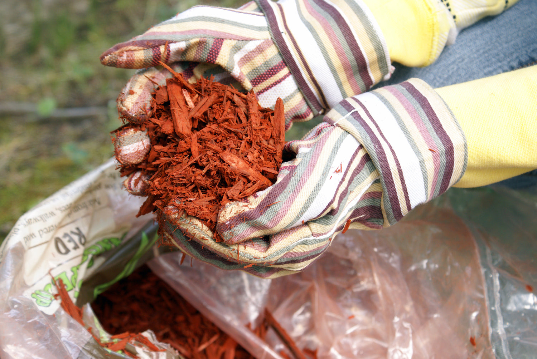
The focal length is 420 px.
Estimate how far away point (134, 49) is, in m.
0.34
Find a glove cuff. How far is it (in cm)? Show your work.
Pixel: (406, 142)
Opposite edges: (372, 91), (439, 194)
Size in pixels = sqrt((439 - 372)^2 + (194 - 91)^2) = 123 px
Real size: about 9.5 cm
Depth = focal length * real size / size in pixels = 420 * 9.5 / 123 = 32.4 cm
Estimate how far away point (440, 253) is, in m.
0.46
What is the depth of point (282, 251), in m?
0.32
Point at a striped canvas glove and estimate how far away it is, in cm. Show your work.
Pixel: (340, 182)
Opposite edges: (207, 261), (451, 115)
Size in pixels = sqrt((451 - 207)^2 + (261 - 115)^2) = 284 px
Real size: about 22.0 cm
Depth = focal length * real size / size in pixels = 420 * 22.0 / 284 = 32.5 cm
